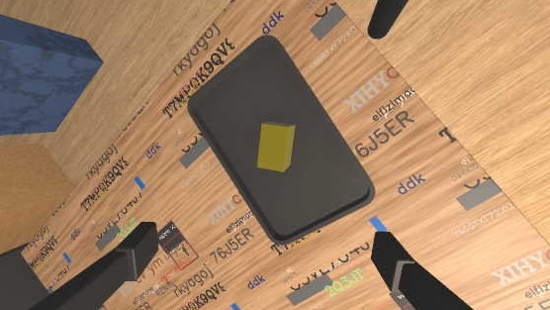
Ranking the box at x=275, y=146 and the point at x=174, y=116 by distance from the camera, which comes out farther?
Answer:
the point at x=174, y=116
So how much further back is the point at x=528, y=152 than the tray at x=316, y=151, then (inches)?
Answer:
23.9in
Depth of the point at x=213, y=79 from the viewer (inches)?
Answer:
15.6in
